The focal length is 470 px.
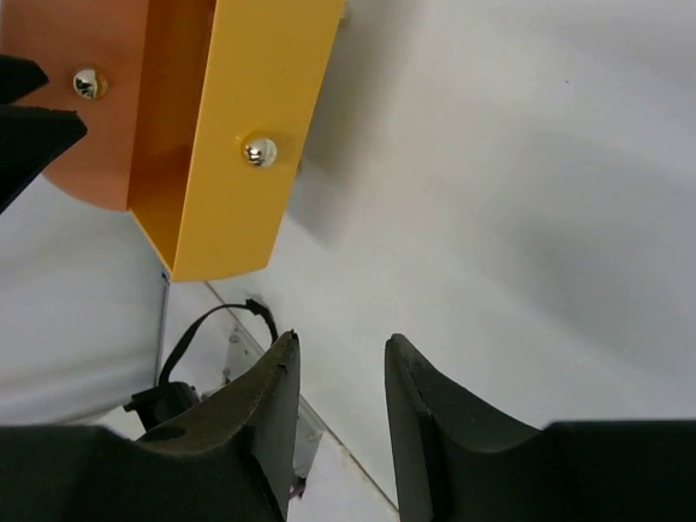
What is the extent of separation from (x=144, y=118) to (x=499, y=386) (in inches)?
13.26

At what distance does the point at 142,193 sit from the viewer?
407 mm

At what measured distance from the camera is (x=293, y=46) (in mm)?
280

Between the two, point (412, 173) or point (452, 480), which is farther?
point (412, 173)

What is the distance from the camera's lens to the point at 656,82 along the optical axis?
251 millimetres

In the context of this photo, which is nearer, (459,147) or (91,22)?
(91,22)

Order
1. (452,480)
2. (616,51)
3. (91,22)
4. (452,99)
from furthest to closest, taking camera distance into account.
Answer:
(452,99) → (91,22) → (616,51) → (452,480)

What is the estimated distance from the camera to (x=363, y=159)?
1.389 feet

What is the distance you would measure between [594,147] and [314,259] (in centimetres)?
29.0

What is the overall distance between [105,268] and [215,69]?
611 mm

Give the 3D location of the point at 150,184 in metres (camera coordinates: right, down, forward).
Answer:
(-0.174, -0.067, 0.418)

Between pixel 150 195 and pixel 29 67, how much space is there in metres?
0.149

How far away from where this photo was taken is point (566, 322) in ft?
0.995

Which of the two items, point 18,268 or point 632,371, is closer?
point 632,371

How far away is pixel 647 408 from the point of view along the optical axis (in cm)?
27.3

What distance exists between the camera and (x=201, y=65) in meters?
0.409

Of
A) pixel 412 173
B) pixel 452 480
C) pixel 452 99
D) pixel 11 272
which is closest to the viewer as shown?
pixel 452 480

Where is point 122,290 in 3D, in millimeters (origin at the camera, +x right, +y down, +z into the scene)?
(-387, 51, 807)

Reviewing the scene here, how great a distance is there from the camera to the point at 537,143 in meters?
0.304

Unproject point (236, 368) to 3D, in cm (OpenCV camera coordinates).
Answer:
(-15.2, 14.7, 64.2)

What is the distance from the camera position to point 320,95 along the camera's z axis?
17.88 inches

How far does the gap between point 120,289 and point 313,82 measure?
0.641 metres

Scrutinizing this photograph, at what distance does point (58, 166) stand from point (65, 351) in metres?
0.589
